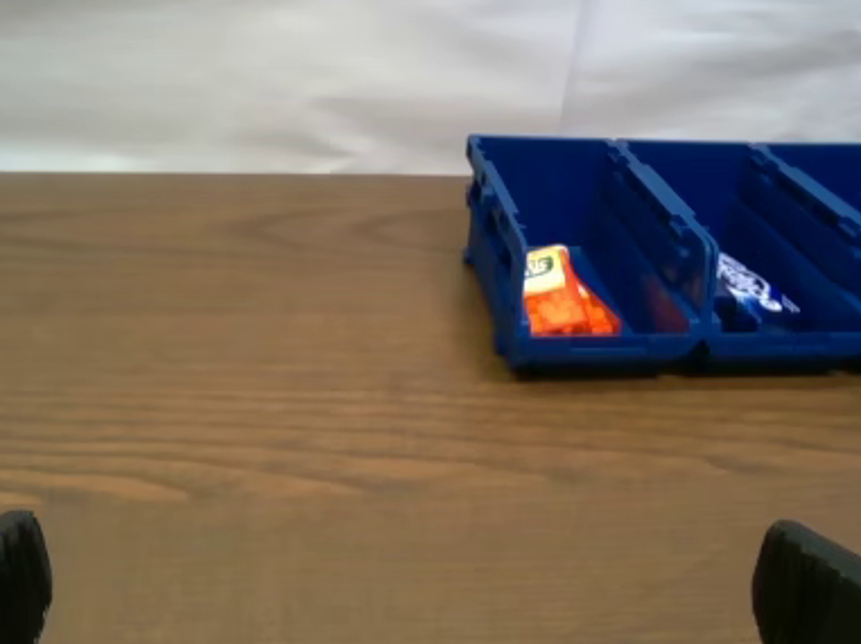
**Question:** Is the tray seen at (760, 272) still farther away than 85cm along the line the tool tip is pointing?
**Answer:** no

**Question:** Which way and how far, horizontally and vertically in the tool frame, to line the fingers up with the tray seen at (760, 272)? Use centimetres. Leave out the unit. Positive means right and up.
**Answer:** 21.1, -11.8

